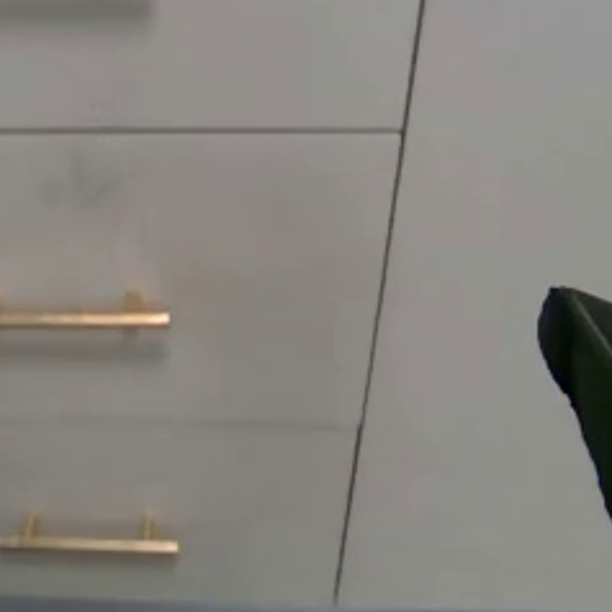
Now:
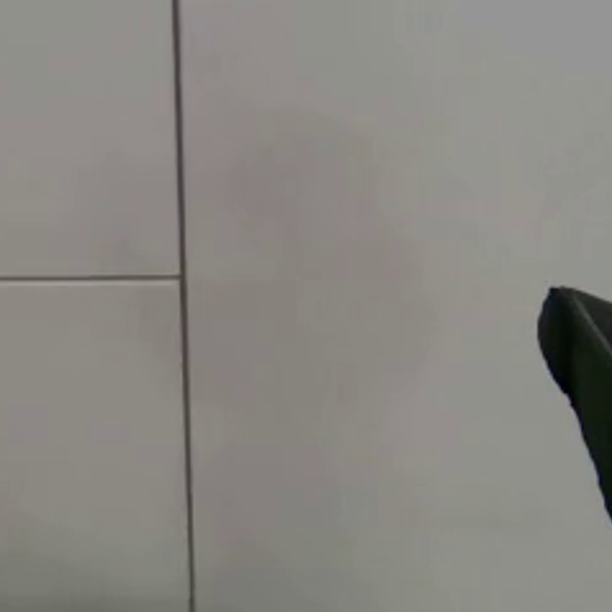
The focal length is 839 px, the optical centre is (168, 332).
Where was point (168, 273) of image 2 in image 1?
[393, 127]
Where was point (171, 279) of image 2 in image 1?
[394, 133]
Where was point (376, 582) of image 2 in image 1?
[512, 411]
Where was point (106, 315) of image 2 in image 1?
[338, 159]
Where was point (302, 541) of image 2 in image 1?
[457, 369]
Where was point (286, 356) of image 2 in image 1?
[470, 197]
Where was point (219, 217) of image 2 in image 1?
[439, 77]
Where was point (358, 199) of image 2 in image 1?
[545, 63]
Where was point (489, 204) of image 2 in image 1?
out of view
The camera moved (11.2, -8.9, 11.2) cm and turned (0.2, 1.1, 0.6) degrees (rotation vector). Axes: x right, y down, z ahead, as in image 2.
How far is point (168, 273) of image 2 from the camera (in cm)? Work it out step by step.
In image 1: (393, 127)
Lens distortion: small
Corrected for the turn = (393, 127) rotated by (-0.2, -1.1, -0.6) degrees = (374, 129)
Shift in x = 374 - 168 = 206 px
Pixels from centre = 374 - 168 = 206 px
Depth = (focal length * move right - pixels from centre * move ahead) / shift = (839 * 11.2 - 206 * 11.2) / 206 = (9396.8 - 2307.2) / 206 = 7089.6 / 206 = 34.4 cm
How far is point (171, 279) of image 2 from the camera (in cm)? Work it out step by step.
In image 1: (394, 133)
Lens distortion: small
Corrected for the turn = (394, 133) rotated by (-0.2, -1.1, -0.6) degrees = (375, 135)
Shift in x = 375 - 171 = 204 px
Pixels from centre = 375 - 168 = 207 px
Depth = (focal length * move right - pixels from centre * move ahead) / shift = (839 * 11.2 - 207 * 11.2) / 204 = (9396.8 - 2318.4) / 204 = 7078.4 / 204 = 34.7 cm
